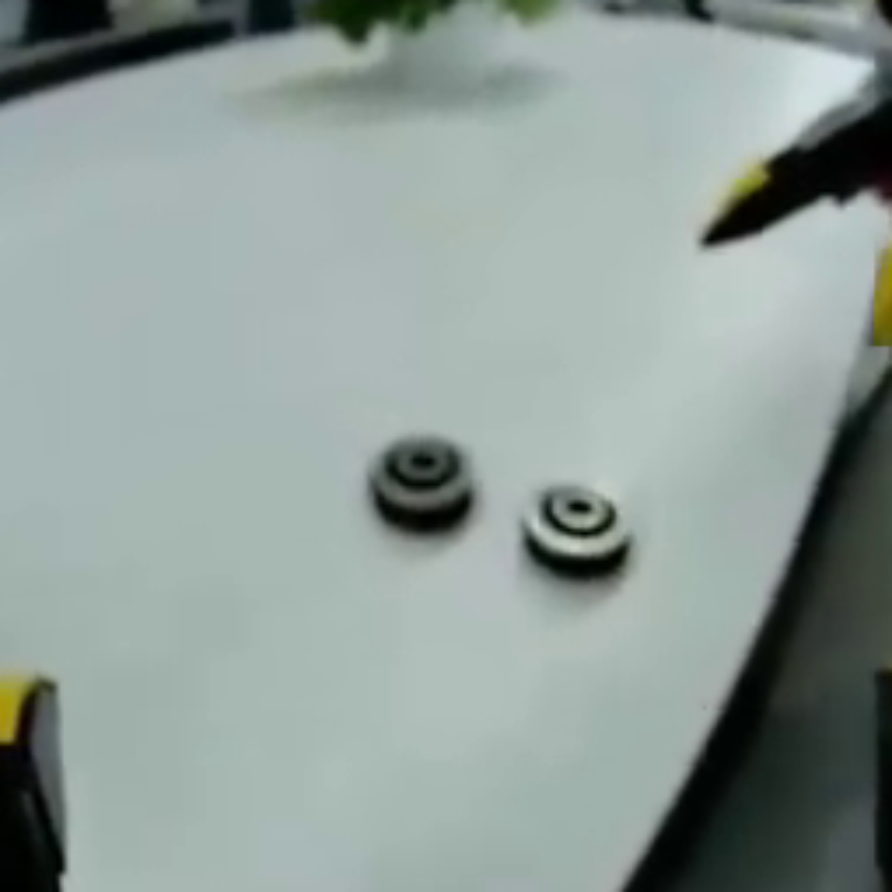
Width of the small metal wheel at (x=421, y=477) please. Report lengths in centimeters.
4.0
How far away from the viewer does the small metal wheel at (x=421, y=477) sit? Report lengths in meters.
0.292
